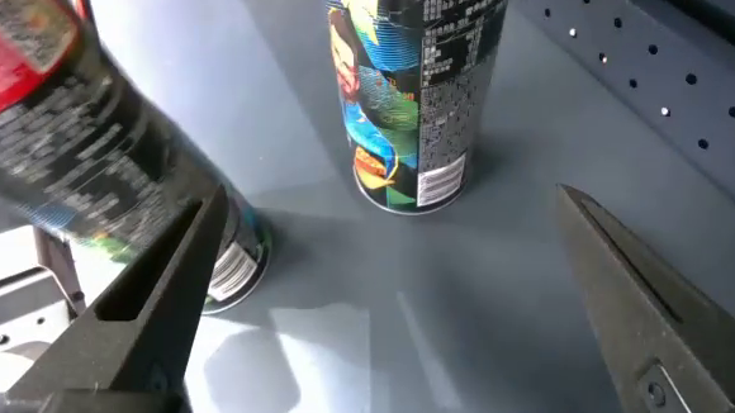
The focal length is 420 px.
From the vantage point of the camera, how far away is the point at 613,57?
248 mm

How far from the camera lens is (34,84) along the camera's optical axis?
0.309 feet

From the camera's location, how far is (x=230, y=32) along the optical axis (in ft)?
1.116

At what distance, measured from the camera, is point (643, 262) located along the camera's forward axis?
92 mm

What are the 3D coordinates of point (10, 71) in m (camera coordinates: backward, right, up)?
(-0.090, -0.080, 0.030)

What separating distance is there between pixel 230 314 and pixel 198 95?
175 millimetres

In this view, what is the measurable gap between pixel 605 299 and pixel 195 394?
20.7 cm

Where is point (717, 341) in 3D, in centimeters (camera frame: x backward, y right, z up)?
(-7.4, 6.2, -2.4)

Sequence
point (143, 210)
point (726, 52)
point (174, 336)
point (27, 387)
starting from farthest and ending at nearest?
point (726, 52)
point (143, 210)
point (174, 336)
point (27, 387)

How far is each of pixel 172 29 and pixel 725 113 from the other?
0.387 m

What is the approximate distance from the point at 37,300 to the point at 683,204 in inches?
20.35

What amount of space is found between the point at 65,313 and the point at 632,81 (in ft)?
1.646

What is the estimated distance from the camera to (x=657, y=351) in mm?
80

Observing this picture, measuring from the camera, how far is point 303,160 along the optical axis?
273 millimetres

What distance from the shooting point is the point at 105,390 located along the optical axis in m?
0.065

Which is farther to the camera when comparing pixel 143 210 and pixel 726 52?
pixel 726 52

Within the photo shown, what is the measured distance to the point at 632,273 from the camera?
89mm

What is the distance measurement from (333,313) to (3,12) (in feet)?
0.592

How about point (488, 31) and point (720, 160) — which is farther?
point (720, 160)

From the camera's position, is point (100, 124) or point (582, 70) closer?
point (100, 124)

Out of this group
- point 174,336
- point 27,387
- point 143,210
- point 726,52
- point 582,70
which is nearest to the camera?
point 27,387

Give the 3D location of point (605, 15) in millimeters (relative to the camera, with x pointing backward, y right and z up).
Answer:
(-241, 137, 110)

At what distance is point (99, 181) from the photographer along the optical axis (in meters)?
0.118
